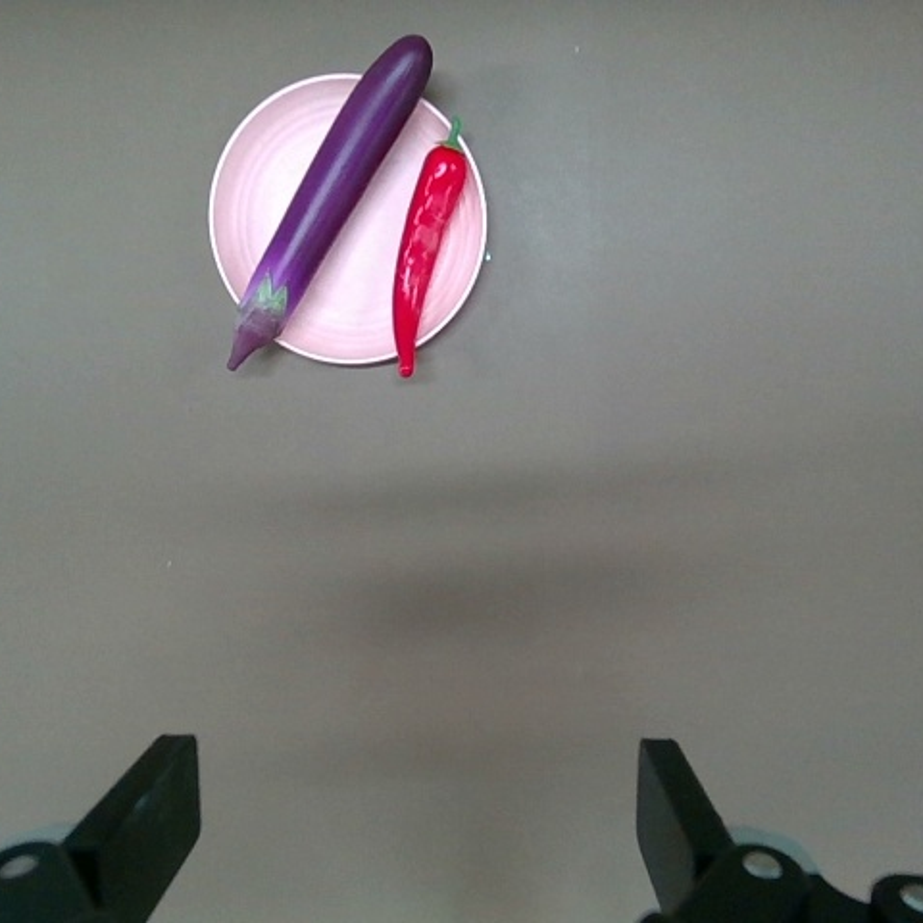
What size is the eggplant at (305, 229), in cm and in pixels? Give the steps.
Actual size ≈ 24.9 cm
Edge pixels: (229, 359), (420, 36)
Size in pixels = sqrt((420 - 229)^2 + (359 - 36)^2) = 375 px
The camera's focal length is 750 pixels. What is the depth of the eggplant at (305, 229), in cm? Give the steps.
Distance = focal length * actual size / size in pixels = 750 * 24.9 / 375 = 49.8 cm
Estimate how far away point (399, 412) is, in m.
0.573
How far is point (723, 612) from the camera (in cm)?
59.3
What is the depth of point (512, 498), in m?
0.581
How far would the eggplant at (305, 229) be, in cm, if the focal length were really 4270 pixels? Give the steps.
Distance = focal length * actual size / size in pixels = 4270 * 24.9 / 375 = 283.5 cm
